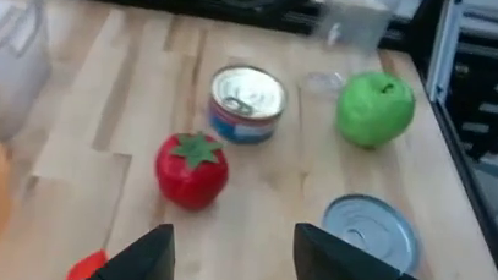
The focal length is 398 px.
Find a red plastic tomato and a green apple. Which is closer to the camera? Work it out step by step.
Red plastic tomato: at (192, 171), depth ≈ 32.8 cm
Green apple: at (376, 110), depth ≈ 40.6 cm
Compare the depths: 32.8 < 40.6
Answer: red plastic tomato
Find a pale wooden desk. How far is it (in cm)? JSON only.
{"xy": [126, 105], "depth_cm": 44.8}
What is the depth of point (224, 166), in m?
0.342
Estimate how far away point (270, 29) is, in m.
0.586
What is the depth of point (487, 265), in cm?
37.1
